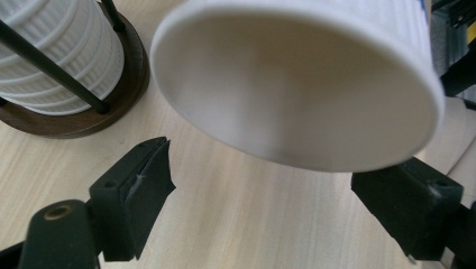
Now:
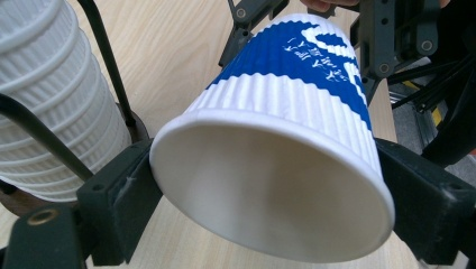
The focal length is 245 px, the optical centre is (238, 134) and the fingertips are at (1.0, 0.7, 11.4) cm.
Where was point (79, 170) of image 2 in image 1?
[78, 91]
